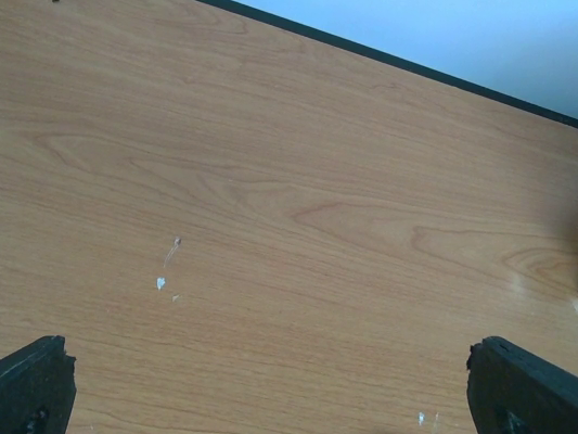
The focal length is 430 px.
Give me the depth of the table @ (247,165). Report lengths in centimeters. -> 35.0 cm
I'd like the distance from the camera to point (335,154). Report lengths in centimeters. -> 38.3 cm
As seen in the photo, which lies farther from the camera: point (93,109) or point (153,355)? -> point (93,109)
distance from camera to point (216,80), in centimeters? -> 37.8 cm
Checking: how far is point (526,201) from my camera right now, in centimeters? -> 43.1 cm
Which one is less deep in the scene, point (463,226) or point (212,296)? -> point (212,296)
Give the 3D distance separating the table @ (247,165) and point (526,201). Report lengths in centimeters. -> 28.3 cm
